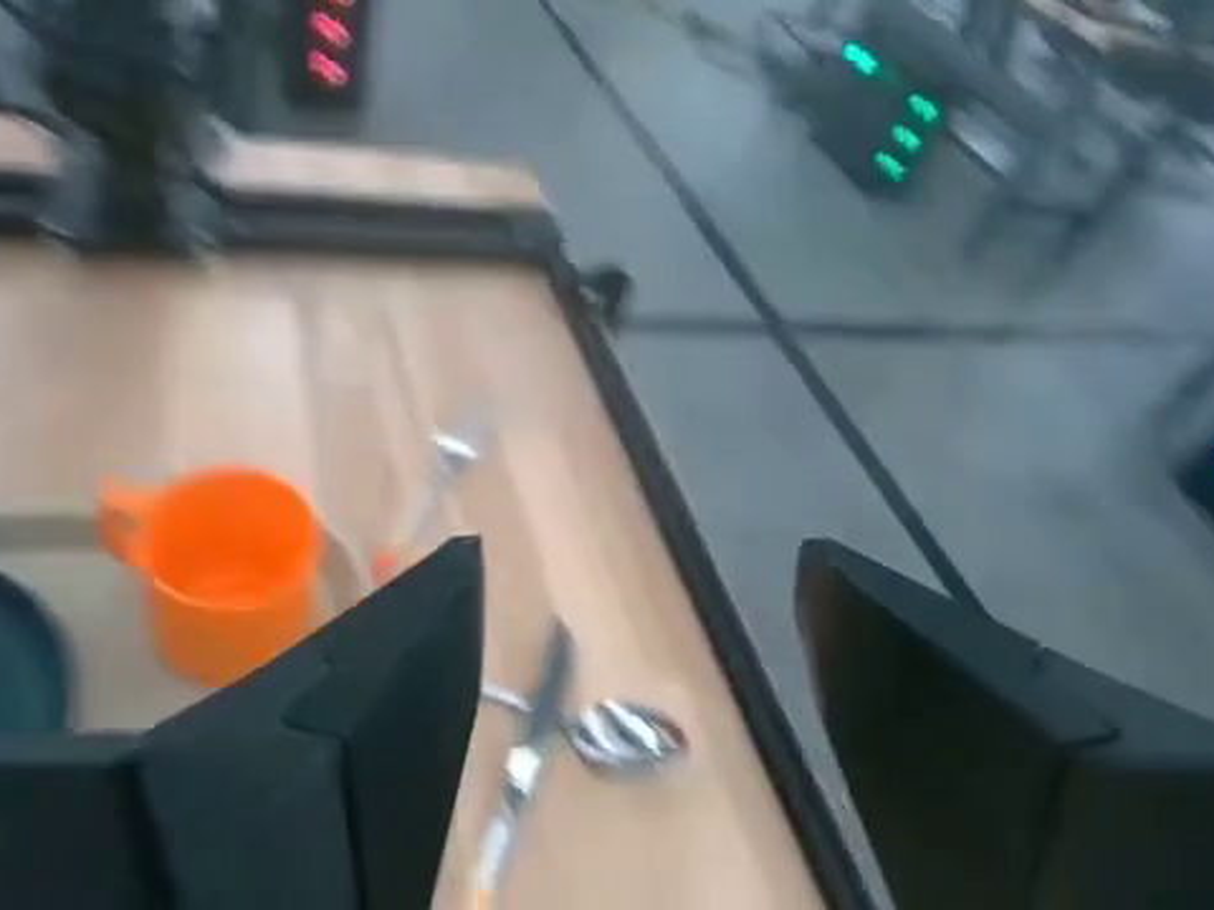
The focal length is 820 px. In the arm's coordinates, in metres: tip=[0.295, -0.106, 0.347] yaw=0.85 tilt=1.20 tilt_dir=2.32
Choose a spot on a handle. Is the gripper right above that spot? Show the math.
Handle: pixel (122, 501)
Going straight down, the gripper lands: below the picture
Offset right in the picture ≈ -0.174 m
Offset up in the picture ≈ 0.228 m
Picture right, in the arm's axes = (cos(yaw), sin(yaw)) = (cos(0.85), sin(0.85)) = (0.660, 0.751)
Picture up, in the arm's axes = (-sin(yaw), cos(yaw)) = (-0.751, 0.660)
Move = offset right * picture right + offset up * picture up = -0.174 * (0.660, 0.751) + 0.228 * (-0.751, 0.660) = (-0.286, 0.020) m
Goal = tip + move = (0.295, -0.106) + (-0.286, 0.020) = (0.009, -0.086) m
Length of the move = sqrt((-0.286)^2 + 0.020^2) = 0.287 m
Lined up (within 0.02 m)? 0.287 >= 0.02, so no
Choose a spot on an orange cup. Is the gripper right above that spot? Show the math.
Orange cup: pixel (218, 534)
Going straight down, the gripper lands: below the picture
Offset right in the picture ≈ -0.125 m
Offset up in the picture ≈ 0.228 m
Picture right, in the arm's axes = (cos(yaw), sin(yaw)) = (cos(0.85), sin(0.85)) = (0.660, 0.751)
Picture up, in the arm's axes = (-sin(yaw), cos(yaw)) = (-0.751, 0.660)
Move = offset right * picture right + offset up * picture up = -0.125 * (0.660, 0.751) + 0.228 * (-0.751, 0.660) = (-0.254, 0.057) m
Goal = tip + move = (0.295, -0.106) + (-0.254, 0.057) = (0.041, -0.049) m
Length of the move = sqrt((-0.254)^2 + 0.057^2) = 0.260 m
Lined up (within 0.02 m)? 0.260 >= 0.02, so no
